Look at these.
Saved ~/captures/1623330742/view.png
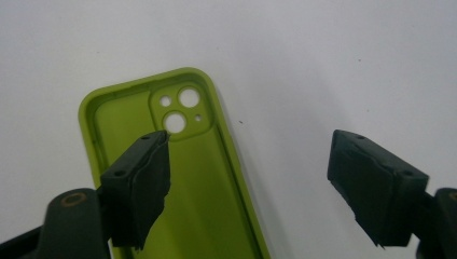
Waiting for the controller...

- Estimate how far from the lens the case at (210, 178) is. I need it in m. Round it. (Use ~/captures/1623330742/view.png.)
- I'd estimate 0.14 m.
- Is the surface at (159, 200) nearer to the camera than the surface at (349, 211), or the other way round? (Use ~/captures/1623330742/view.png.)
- The surface at (159, 200) sits closer.
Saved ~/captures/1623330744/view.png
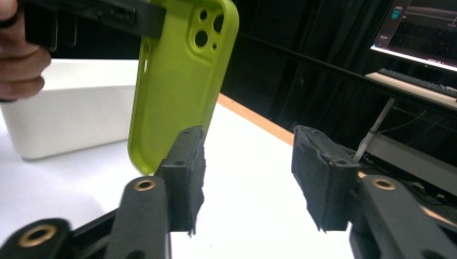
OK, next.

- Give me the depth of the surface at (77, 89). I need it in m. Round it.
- The surface at (77, 89) sits about 0.27 m away.
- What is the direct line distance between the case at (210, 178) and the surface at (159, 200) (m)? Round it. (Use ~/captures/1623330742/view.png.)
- About 0.06 m apart.
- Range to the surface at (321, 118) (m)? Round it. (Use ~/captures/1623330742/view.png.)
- It's roughly 0.16 m from the lens.
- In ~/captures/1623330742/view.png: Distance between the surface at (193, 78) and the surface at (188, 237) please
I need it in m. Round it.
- Estimated: 0.09 m.
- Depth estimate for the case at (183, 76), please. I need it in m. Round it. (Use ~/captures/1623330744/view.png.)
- 0.17 m or so.
